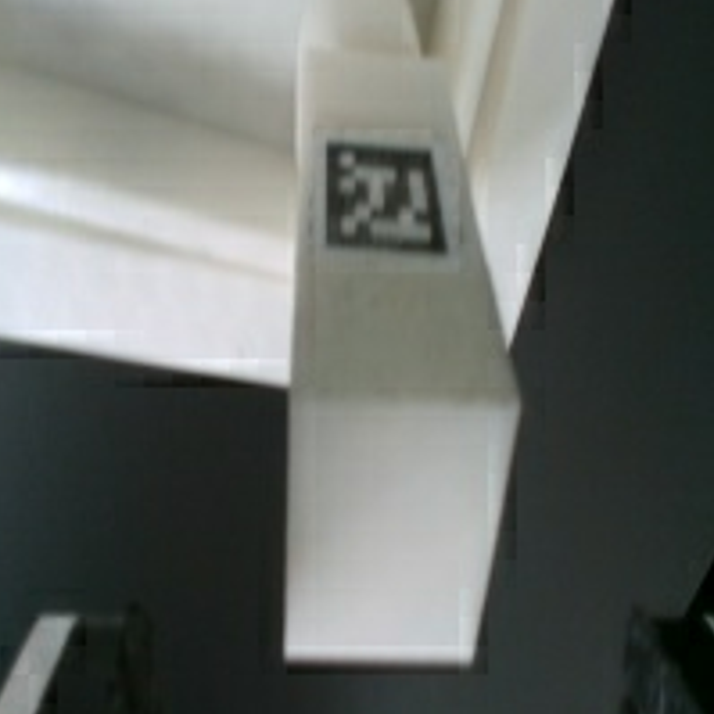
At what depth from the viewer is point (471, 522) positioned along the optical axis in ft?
0.264

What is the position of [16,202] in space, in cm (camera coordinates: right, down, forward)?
(-7.9, -2.0, 13.1)

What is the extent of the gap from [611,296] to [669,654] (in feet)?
0.439

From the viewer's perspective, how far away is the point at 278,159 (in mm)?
157

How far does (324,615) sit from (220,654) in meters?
0.181

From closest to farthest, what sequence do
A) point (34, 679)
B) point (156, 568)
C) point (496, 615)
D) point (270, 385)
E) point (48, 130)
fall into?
point (34, 679), point (48, 130), point (270, 385), point (156, 568), point (496, 615)

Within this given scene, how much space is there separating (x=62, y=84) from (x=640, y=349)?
0.636ft

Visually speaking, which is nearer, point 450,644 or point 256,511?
point 450,644

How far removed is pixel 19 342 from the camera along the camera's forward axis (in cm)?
17.8

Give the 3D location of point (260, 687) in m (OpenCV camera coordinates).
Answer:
(-0.045, 0.086, 0.262)

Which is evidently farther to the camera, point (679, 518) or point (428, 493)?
point (679, 518)

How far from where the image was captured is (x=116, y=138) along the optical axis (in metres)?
0.142

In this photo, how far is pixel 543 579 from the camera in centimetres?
25.5

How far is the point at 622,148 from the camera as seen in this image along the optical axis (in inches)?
6.94

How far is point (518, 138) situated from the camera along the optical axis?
0.141 metres

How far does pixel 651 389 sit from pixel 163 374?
0.179 m

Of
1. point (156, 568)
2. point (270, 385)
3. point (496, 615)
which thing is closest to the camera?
point (270, 385)

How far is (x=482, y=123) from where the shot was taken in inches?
5.52

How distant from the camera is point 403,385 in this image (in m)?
0.073

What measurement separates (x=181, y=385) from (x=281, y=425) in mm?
35

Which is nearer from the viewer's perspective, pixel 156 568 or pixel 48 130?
pixel 48 130

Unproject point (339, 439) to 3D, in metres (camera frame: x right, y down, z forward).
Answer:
(-0.002, 0.006, 0.073)

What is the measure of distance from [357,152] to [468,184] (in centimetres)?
2.0
